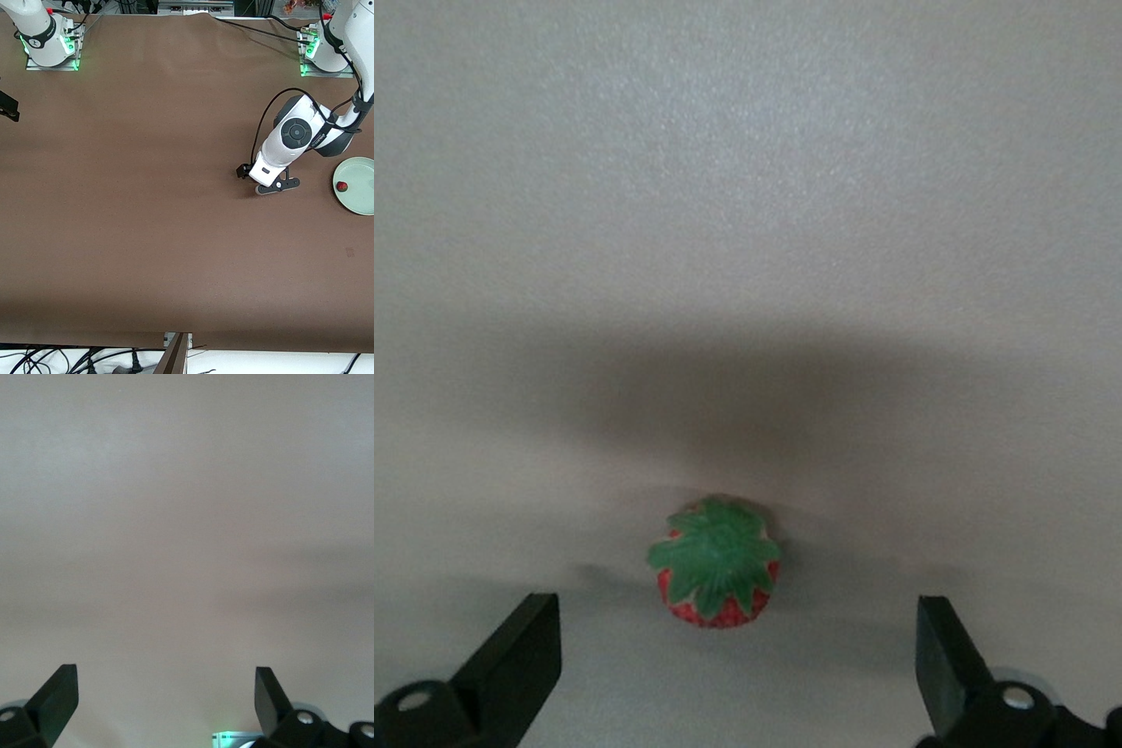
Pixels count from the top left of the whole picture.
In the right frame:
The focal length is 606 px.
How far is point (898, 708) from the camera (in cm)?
18.0
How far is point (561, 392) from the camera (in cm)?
15.5
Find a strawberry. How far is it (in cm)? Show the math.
Location: (719, 560)
Opposite edges: (693, 502), (741, 626)
Size in the image = √((741 − 693)² + (626 − 502)²) = 133 px
Actual size ≈ 3.3 cm
Distance from the camera = focal length × actual size / size in the image = 606 × 3.3 / 133 = 15.0 cm
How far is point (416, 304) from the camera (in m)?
0.149
